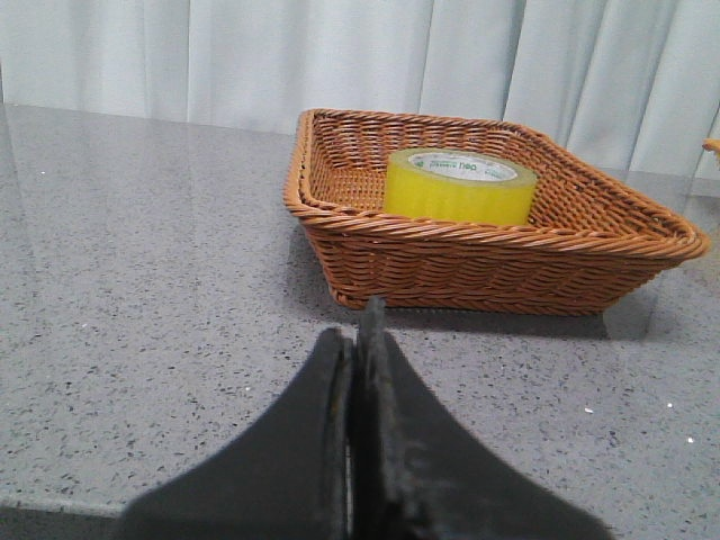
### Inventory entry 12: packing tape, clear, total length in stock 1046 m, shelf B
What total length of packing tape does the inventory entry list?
The entry lists 1046 m of packing tape in stock.

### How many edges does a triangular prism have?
Nine edges

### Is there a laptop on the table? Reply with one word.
No

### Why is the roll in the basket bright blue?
It isn't blue; it's yellow.

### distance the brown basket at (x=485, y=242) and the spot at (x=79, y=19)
Roughly 669 mm

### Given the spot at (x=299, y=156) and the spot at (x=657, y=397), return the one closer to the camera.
The spot at (x=657, y=397)

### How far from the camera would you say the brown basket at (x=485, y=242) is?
Roughly 281 mm

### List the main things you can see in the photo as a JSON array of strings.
["wicker basket", "yellow roll of tape", "speckled grey tabletop", "white curtain", "dark gripper"]

